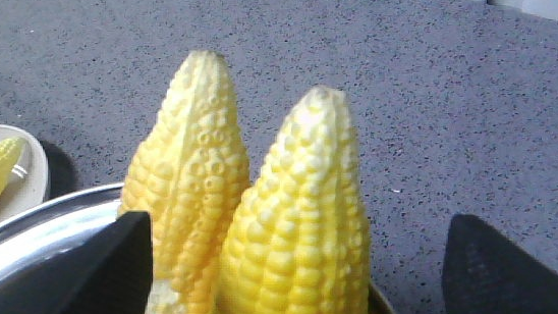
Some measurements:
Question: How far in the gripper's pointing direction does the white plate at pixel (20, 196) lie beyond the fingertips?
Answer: 0.246 m

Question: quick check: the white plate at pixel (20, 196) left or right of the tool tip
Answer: Left

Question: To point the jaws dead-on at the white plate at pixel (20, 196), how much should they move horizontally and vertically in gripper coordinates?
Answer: 0.213 m to the left and 0.122 m down

